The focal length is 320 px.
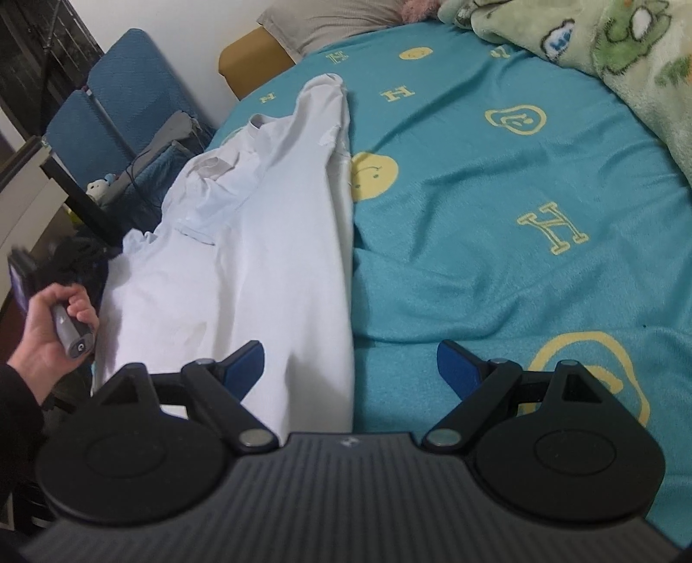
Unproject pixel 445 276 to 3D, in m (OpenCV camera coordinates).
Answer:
(0.058, 0.006, 0.194)

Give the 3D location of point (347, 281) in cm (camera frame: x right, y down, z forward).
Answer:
(-0.3, 0.9, 20.4)

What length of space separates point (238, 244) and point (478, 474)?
29.0 cm

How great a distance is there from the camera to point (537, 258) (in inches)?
7.31

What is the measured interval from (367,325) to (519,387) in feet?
0.378

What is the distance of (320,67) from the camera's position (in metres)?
0.660

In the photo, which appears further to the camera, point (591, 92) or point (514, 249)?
point (591, 92)

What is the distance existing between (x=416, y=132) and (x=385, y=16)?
67.6cm

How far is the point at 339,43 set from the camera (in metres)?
0.694

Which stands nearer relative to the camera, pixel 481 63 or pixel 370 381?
pixel 370 381

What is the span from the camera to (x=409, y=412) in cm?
15.0

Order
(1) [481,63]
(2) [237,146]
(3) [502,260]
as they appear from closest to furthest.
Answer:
(3) [502,260] < (1) [481,63] < (2) [237,146]

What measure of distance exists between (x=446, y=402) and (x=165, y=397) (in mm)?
127

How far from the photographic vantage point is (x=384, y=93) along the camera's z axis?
42.7 cm

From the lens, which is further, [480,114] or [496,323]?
[480,114]

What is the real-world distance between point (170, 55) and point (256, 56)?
0.437m

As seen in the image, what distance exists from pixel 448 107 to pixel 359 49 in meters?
0.467

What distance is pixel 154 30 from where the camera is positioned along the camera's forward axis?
31.98 inches

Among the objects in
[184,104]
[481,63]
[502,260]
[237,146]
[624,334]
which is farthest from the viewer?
[184,104]

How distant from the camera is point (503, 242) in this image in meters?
0.203

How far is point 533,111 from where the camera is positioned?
0.299 m

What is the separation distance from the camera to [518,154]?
0.250m

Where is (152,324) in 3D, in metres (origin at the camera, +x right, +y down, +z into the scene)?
(-0.221, 0.064, 0.304)
